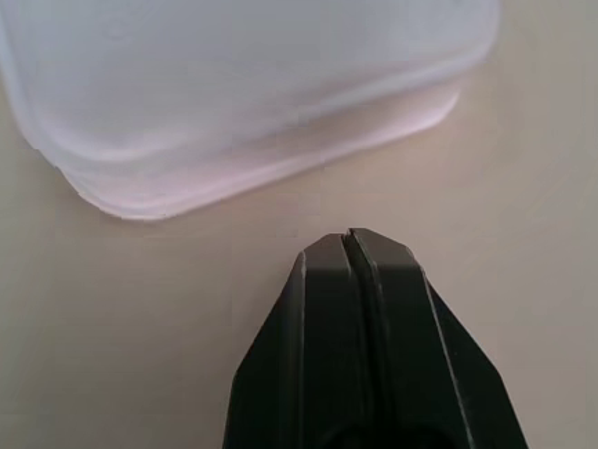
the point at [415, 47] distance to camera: 9.2 centimetres
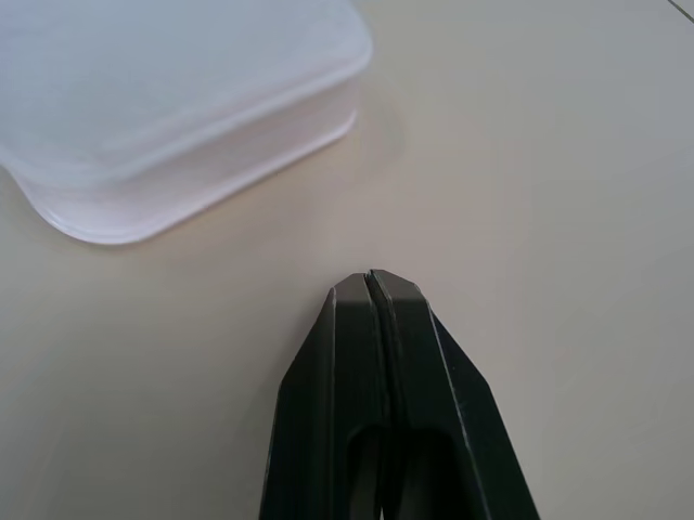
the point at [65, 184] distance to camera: 7.6 centimetres
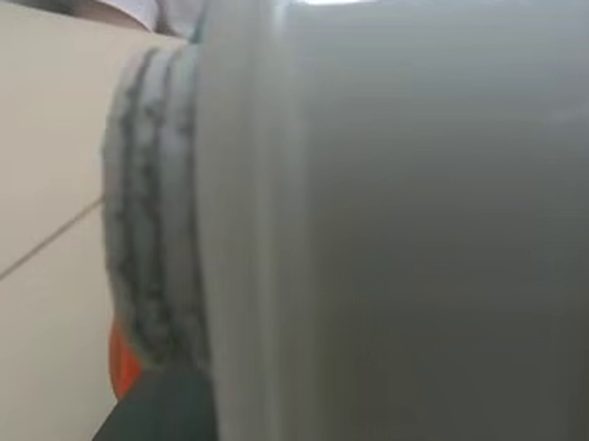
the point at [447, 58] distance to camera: 5.1 centimetres
